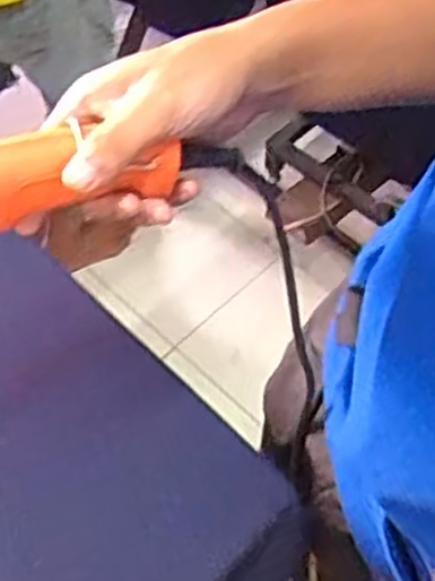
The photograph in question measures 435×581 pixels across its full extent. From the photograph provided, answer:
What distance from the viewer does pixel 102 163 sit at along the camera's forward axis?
15.80 inches

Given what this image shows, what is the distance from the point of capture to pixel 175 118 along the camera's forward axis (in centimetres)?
41.1

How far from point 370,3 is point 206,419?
0.377 meters

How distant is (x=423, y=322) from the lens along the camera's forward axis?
0.406 metres

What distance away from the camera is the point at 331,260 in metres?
1.789

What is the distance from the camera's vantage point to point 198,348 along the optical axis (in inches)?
69.57

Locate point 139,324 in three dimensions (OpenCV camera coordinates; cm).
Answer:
(-15.8, 6.8, 176.4)

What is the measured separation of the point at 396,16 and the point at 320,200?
1.245 meters

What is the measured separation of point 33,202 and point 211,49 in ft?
0.389

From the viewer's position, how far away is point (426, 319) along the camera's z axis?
1.325 ft

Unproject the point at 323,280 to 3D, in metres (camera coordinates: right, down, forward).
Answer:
(0.215, -0.022, 1.788)

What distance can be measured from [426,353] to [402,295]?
0.106ft

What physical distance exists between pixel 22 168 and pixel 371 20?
0.676ft

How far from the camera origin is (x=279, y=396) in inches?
32.27

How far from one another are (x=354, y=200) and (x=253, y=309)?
0.991ft

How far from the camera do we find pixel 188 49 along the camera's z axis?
1.395 feet

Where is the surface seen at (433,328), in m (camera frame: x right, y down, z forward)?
(0.097, 0.016, 0.399)

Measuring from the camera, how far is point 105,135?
1.321 feet
